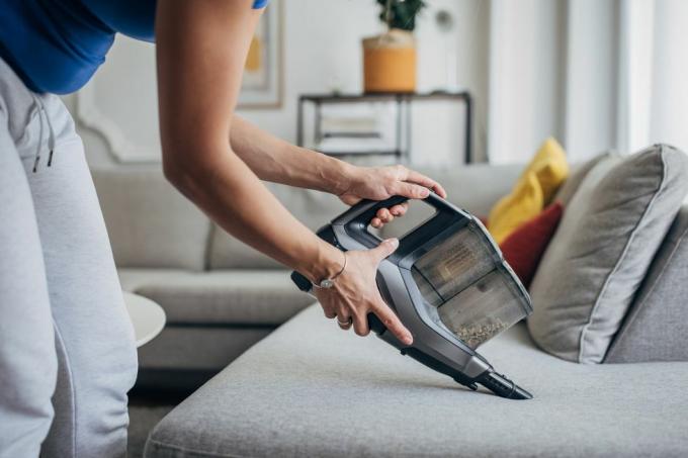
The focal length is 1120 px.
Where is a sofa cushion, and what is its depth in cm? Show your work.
Location: (219, 295)
Endpoints: (123, 287), (312, 301)
Apparent size = sqrt((312 - 123)^2 + (301 - 287)^2) = 190 px
Real size ≈ 46.2 cm
Depth = focal length * real size / apparent size = 1120 * 46.2 / 190 = 272.3 cm
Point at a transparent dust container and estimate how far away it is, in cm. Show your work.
Location: (469, 287)
Endpoints: (437, 244), (503, 330)
Apparent size = sqrt((503 - 437)^2 + (330 - 244)^2) = 108 px
Real size ≈ 17.5 cm
Depth = focal length * real size / apparent size = 1120 * 17.5 / 108 = 181.5 cm
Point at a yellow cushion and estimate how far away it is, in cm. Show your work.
Location: (530, 190)
Endpoints: (494, 237), (563, 149)
Apparent size = sqrt((563 - 494)^2 + (237 - 149)^2) = 112 px
Real size ≈ 26.0 cm
Depth = focal length * real size / apparent size = 1120 * 26.0 / 112 = 260.0 cm
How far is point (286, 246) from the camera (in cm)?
159.2
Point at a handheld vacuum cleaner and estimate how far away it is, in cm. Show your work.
Location: (441, 288)
Endpoints: (358, 203), (530, 397)
Apparent size = sqrt((530 - 358)^2 + (397 - 203)^2) = 259 px
Real size ≈ 41.6 cm
Depth = focal length * real size / apparent size = 1120 * 41.6 / 259 = 179.9 cm
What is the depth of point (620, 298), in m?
1.96
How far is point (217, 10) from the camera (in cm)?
145.4
